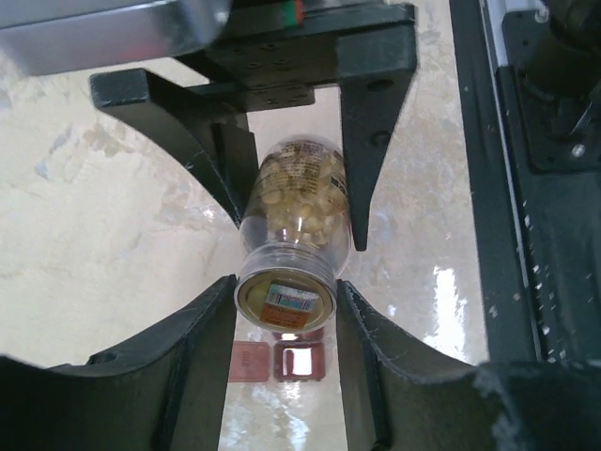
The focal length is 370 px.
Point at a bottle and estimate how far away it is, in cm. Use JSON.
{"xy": [295, 229], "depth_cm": 14.6}
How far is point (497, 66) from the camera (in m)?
0.378
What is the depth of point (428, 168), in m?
0.343
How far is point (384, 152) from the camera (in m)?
0.144
